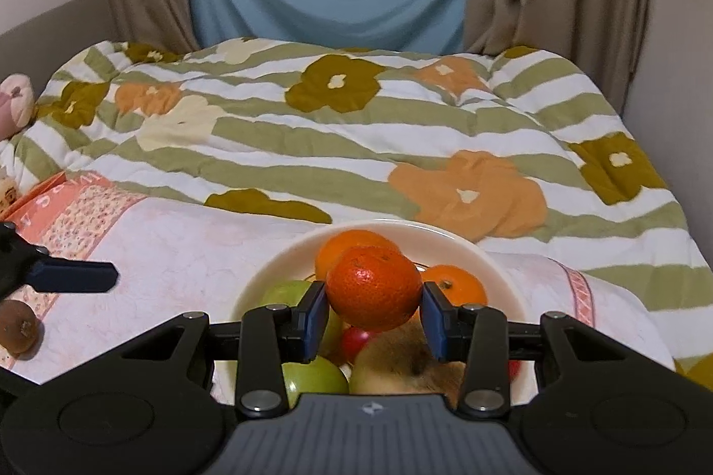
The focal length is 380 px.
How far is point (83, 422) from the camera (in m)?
0.040
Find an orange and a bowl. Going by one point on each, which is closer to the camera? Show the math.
Orange: at (372, 285), depth ≈ 12.9 cm
Bowl: at (429, 246), depth ≈ 28.5 cm
Compare the depths: 12.9 < 28.5
Closer: orange
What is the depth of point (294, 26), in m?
1.391
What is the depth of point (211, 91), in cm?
96.4
